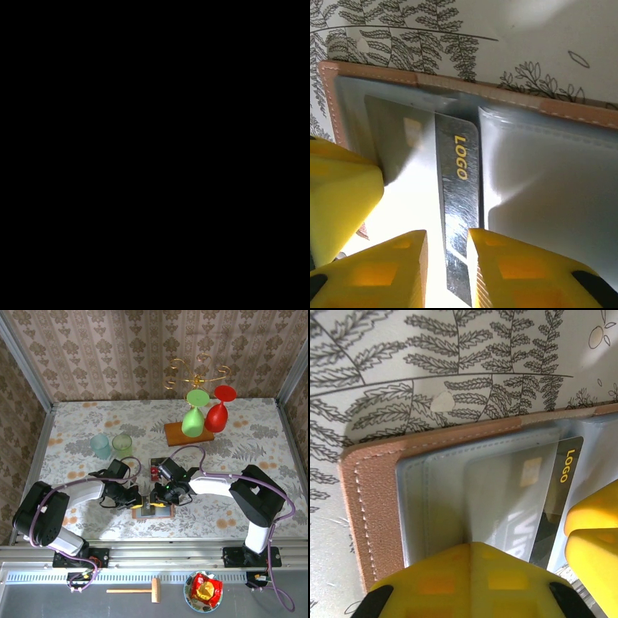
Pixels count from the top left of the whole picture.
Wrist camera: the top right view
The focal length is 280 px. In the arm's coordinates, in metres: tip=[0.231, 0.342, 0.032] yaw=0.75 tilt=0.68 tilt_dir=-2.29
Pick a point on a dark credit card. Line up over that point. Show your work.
Dark credit card: at (458, 208)
Spot straight below the gripper: (465, 224)
Error right in the image ≈ -0.004 m
Error up in the image ≈ 0.006 m
Image right, in the arm's axes = (cos(yaw), sin(yaw)) = (cos(0.75), sin(0.75)) = (0.732, 0.682)
Image up, in the arm's axes = (-sin(yaw), cos(yaw)) = (-0.682, 0.732)
Move = error right * image right + error up * image up = -0.004 * (0.732, 0.682) + 0.006 * (-0.682, 0.732) = (-0.007, 0.002) m
Target = tip + move = (0.231, 0.342) + (-0.007, 0.002) = (0.224, 0.344) m
Distance to move = sqrt((-0.007)^2 + 0.002^2) = 0.007 m
Already lined up (within 0.02 m)? 0.007 < 0.02, so yes
